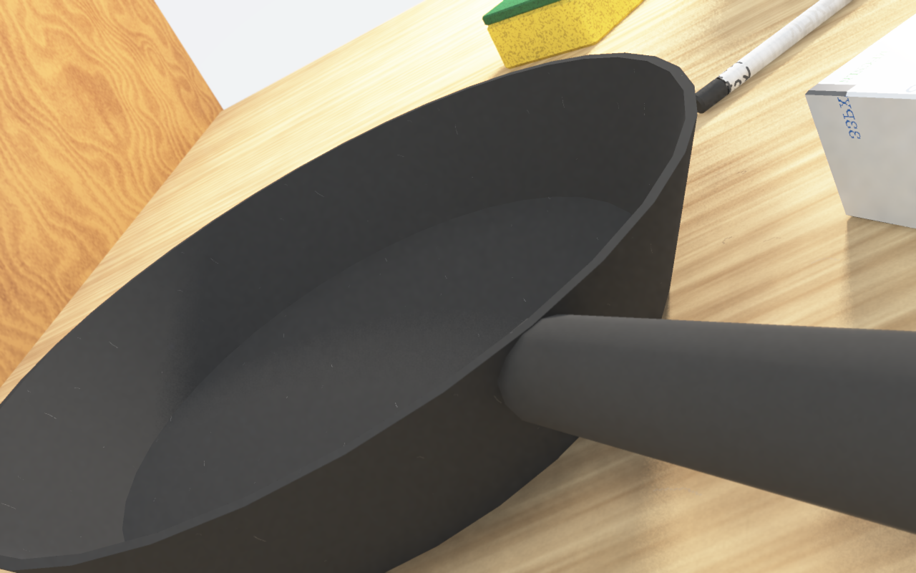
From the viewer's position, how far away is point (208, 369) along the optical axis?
34.7cm

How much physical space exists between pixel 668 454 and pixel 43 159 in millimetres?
622

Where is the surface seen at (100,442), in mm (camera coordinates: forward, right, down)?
(303, -121, 53)

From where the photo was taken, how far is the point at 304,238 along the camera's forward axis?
37.5 centimetres

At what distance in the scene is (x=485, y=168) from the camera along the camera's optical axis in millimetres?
353

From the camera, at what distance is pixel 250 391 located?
1.029 feet

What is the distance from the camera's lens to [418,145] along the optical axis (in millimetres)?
367

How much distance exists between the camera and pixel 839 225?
232 mm

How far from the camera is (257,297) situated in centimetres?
36.6

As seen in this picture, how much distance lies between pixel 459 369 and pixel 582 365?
11.4cm

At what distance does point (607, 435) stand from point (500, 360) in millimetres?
33

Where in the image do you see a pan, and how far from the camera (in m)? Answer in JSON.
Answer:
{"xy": [403, 311], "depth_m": 0.308}

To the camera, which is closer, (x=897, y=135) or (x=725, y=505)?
(x=725, y=505)

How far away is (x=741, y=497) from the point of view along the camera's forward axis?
170 millimetres

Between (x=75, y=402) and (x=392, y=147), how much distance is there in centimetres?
15.6

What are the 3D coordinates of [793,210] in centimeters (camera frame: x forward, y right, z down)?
(24.9, 9.3, -2.1)

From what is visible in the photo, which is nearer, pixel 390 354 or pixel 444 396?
pixel 444 396

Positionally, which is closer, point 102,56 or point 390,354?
point 390,354
